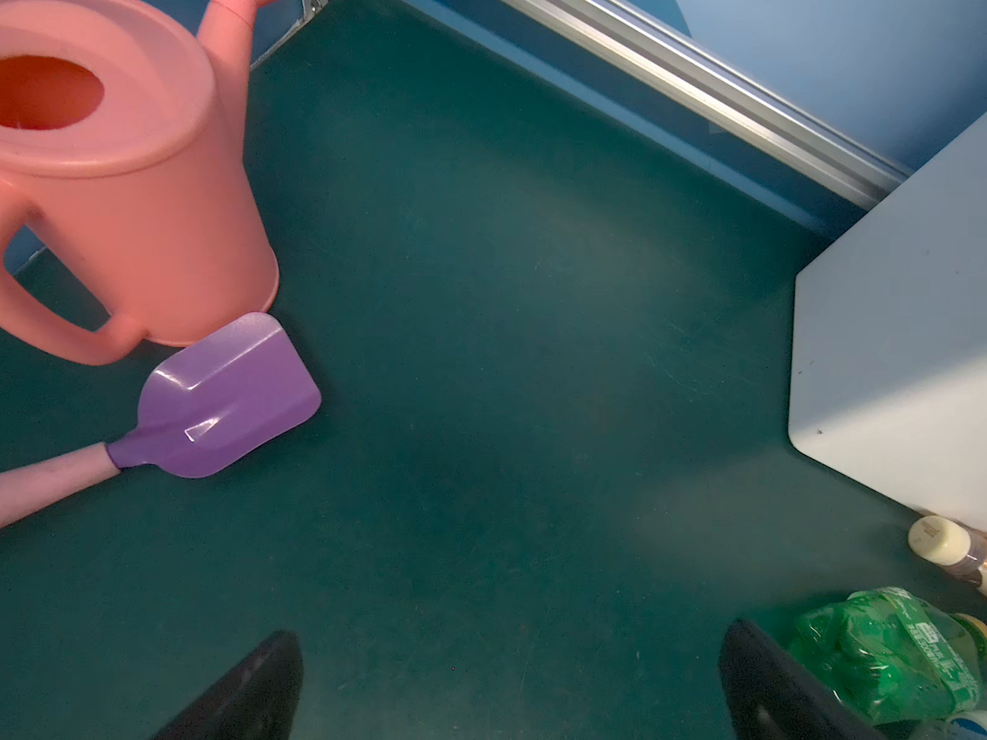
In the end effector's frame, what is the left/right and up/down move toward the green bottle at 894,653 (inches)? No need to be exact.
Shift 9 in to the right and 6 in down.
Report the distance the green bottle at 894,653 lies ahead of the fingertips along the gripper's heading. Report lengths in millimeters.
Close to 92 mm.
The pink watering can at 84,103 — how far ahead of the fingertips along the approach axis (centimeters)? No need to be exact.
About 13 cm, forward only.
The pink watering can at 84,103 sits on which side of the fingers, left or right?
Hmm, left.
